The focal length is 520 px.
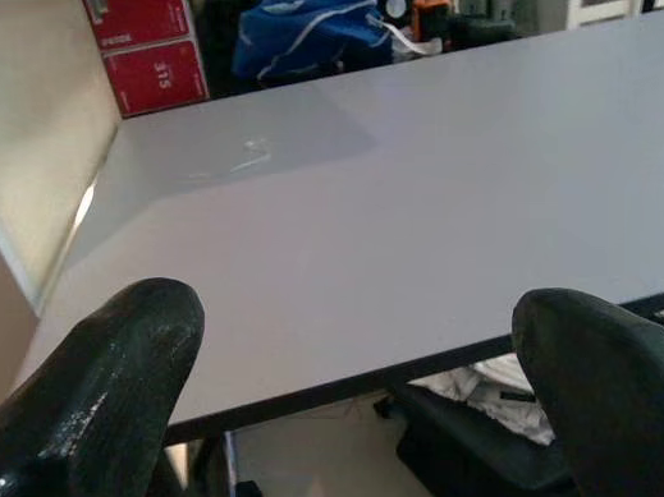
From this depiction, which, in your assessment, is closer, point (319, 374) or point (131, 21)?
point (319, 374)

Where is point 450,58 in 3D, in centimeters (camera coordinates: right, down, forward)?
(19.7, -31.7, 87.6)

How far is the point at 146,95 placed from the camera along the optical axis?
35.14 inches

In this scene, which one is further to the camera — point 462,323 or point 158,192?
point 158,192

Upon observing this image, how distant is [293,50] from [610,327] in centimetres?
96.1

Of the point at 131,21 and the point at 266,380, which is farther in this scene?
the point at 131,21

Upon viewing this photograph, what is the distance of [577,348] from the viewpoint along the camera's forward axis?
82 millimetres

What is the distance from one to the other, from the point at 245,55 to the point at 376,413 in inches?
29.86

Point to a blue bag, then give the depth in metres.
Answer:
(314, 33), 0.936 metres

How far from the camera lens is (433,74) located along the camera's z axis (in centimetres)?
81.4

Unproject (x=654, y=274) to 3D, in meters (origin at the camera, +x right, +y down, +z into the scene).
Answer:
(0.188, 0.015, 0.308)

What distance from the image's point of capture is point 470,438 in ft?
2.75

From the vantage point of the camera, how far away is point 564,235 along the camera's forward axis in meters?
0.36

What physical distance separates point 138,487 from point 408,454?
0.99 meters

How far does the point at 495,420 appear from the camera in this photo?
0.86 meters

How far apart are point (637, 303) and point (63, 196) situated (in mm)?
457

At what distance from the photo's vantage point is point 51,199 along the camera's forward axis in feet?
1.44

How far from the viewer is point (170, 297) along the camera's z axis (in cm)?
8.9
